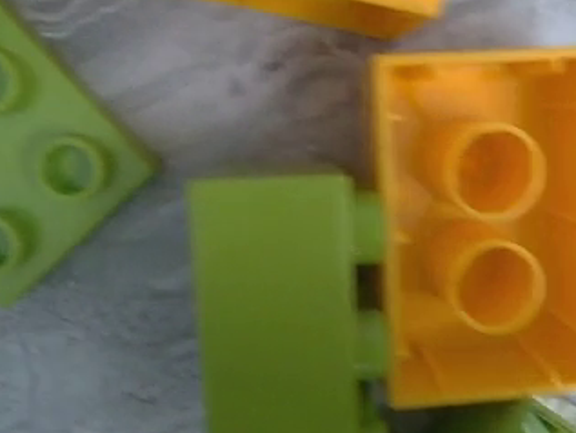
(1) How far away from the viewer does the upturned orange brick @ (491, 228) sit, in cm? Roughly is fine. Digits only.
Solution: 10
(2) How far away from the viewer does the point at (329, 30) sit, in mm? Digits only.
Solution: 112
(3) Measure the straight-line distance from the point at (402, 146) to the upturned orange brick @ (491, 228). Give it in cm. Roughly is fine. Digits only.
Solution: 2
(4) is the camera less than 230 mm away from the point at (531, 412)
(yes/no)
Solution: Yes
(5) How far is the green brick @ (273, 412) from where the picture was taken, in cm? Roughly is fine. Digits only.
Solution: 9
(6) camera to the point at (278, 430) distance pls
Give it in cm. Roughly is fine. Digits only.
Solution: 9
